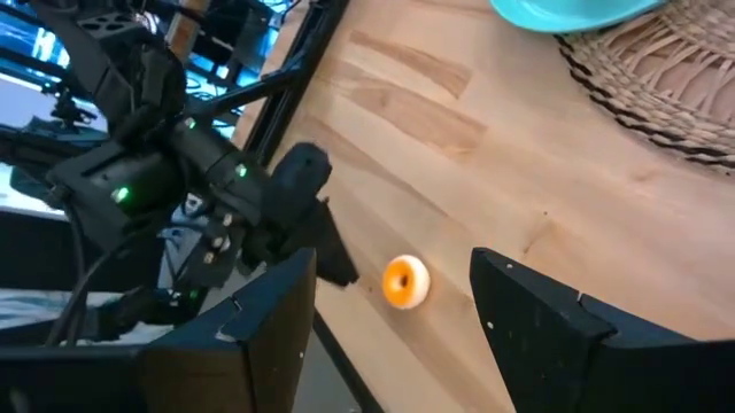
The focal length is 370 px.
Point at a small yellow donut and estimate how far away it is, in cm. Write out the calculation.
Location: (407, 281)
Edge pixels: (406, 255), (406, 309)
Size in the image = 309 - 255 = 54 px
Real size ≈ 4.9 cm
Depth = focal length * real size / size in the image = 370 * 4.9 / 54 = 33.6 cm
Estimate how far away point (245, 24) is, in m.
1.974
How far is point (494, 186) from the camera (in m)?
0.321
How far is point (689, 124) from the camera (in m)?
0.231
